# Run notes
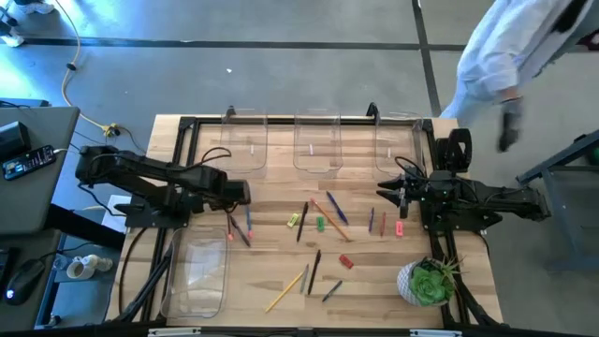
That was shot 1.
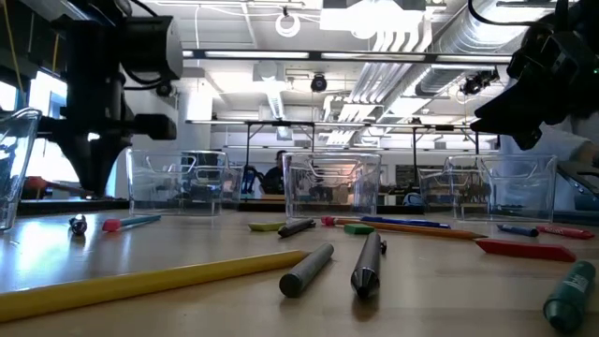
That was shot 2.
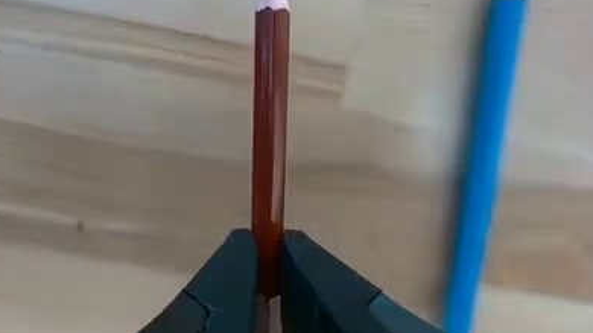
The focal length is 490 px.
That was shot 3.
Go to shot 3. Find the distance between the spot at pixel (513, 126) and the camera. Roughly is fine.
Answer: Roughly 15 centimetres.
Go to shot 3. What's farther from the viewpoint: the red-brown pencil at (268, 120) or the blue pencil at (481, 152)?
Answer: The blue pencil.
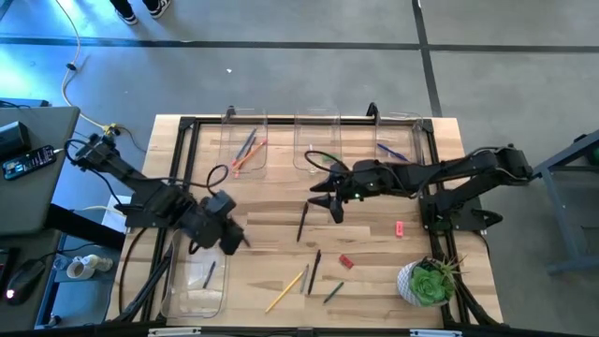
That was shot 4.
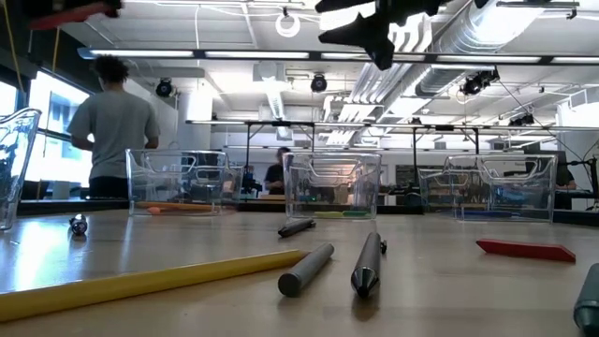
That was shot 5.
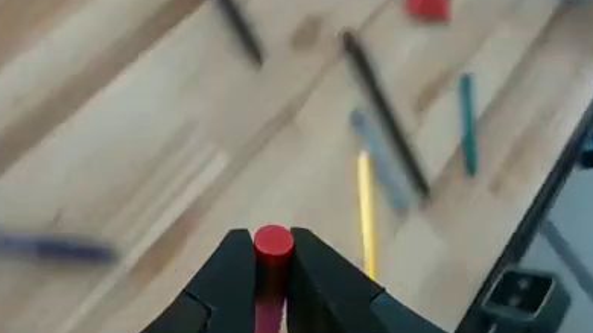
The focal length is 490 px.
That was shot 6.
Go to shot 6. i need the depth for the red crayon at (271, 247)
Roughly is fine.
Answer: Roughly 10 centimetres.
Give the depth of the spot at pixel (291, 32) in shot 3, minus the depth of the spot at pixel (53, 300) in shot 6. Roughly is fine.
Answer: -13 centimetres.
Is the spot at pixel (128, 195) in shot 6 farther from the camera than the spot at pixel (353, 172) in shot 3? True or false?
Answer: True.
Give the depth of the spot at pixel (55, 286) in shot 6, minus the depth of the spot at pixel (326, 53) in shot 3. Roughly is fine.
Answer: 13 centimetres.
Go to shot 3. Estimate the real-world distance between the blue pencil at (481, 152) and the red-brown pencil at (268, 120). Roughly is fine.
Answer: Roughly 7 centimetres.
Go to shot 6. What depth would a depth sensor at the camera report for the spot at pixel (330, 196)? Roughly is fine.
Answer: Roughly 36 centimetres.
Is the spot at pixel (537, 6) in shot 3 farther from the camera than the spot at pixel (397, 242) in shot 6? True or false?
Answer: False.
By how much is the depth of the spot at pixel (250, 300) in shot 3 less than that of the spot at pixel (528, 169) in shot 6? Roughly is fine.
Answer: 41 centimetres.
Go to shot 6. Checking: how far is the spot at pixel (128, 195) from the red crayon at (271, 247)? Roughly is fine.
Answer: Roughly 22 centimetres.
